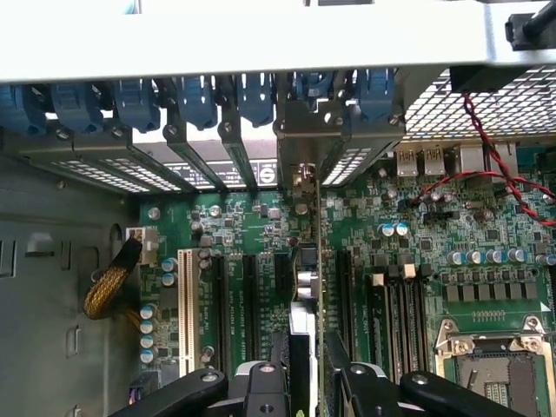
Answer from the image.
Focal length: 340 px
**From where the camera stands, is the motherboard at [417, 261] or the gpu at [306, 283] closer?**
the gpu

**dist the spot at [104, 23] to the gpu at [306, 283]? Answer in centimeters.**
13.1 cm

**At what distance from the camera does the spot at [390, 215] appear? Answer in centimeters.**
23.2 cm

